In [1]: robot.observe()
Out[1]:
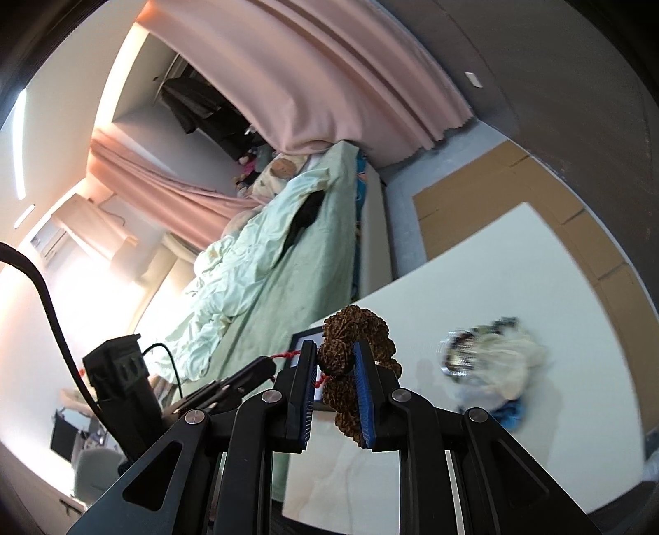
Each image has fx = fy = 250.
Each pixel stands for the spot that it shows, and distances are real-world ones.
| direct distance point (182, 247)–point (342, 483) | 261 cm. |
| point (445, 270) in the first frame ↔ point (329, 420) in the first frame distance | 26 cm. |
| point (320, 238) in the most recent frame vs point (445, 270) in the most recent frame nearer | Point (445, 270) in the most recent frame. |
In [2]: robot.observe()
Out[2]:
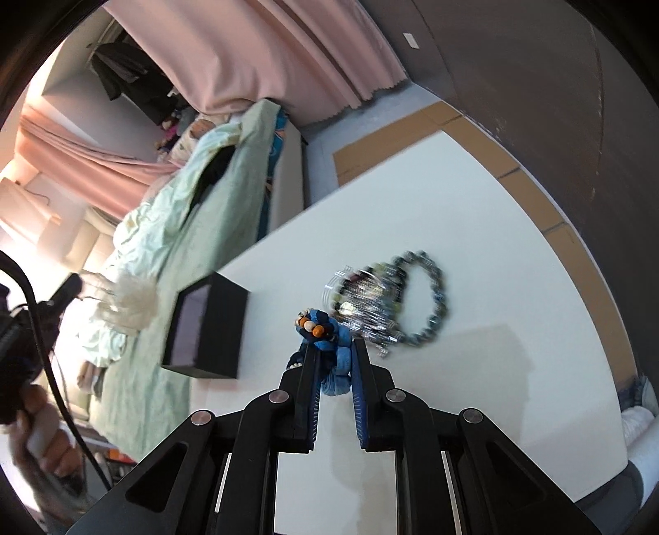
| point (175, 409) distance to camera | 31 cm. |
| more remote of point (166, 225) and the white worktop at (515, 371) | Point (166, 225). |
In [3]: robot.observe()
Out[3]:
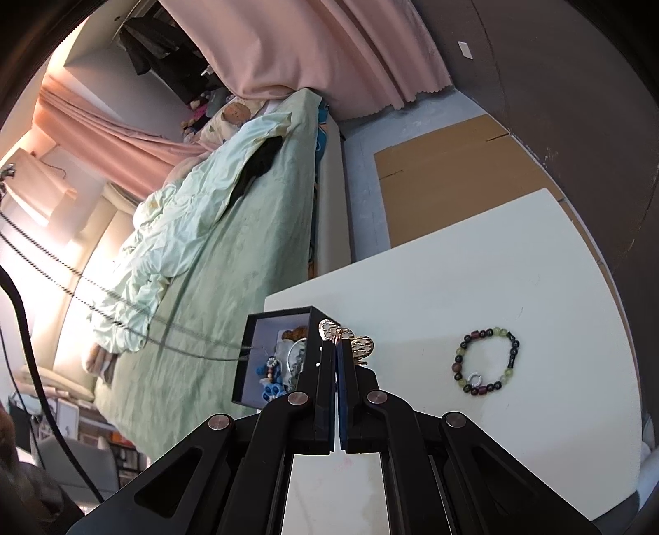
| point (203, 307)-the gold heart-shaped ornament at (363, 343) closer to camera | The gold heart-shaped ornament at (363, 343). |
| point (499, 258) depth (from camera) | 22 cm. |
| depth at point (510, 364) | 17 cm. |
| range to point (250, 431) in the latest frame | 7 cm. |
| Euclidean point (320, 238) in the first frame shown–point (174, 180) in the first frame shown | 181 cm. |
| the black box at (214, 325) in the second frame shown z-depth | 25 cm. |
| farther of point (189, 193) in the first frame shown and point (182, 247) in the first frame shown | Point (182, 247) in the first frame shown. |
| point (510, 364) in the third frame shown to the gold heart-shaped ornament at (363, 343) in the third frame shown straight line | 15 cm. |
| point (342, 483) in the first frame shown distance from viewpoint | 23 cm. |
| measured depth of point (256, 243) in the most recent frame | 50 cm. |
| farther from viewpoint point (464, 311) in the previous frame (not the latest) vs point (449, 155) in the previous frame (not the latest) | Point (449, 155) in the previous frame (not the latest). |
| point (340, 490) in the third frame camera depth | 19 cm. |
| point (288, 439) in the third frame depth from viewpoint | 6 cm. |
